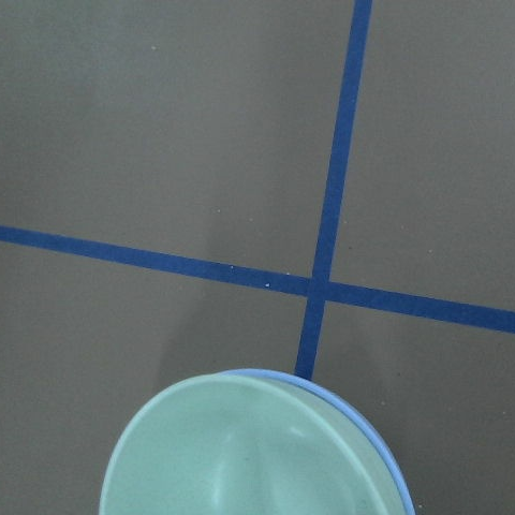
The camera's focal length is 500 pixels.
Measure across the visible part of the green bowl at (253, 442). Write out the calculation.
True size ≈ 11.0 cm
Edges: (118, 442), (382, 442)
Size in the image = 382 − 118 = 264 px
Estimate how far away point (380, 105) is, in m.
0.26
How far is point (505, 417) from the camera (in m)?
0.23
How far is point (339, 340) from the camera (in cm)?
25.1
